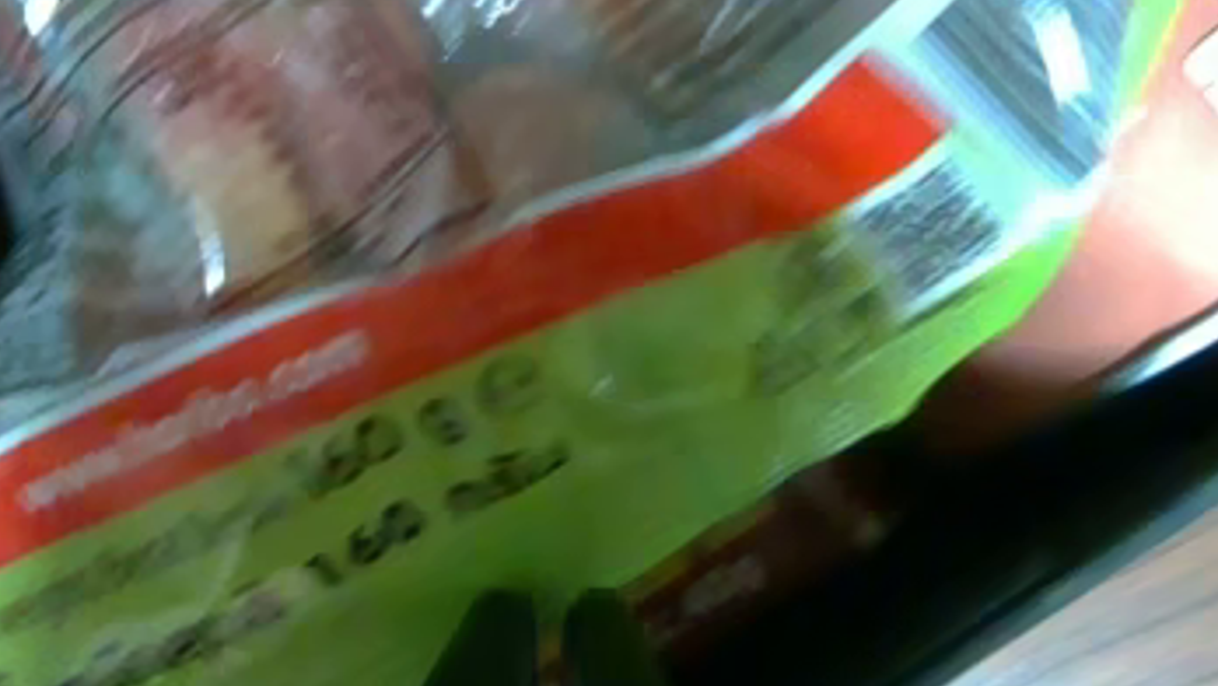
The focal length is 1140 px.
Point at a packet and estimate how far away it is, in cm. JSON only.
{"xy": [544, 82], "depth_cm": 8.7}
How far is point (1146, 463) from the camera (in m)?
0.099
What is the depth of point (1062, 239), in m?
0.085
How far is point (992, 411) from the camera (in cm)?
11.0
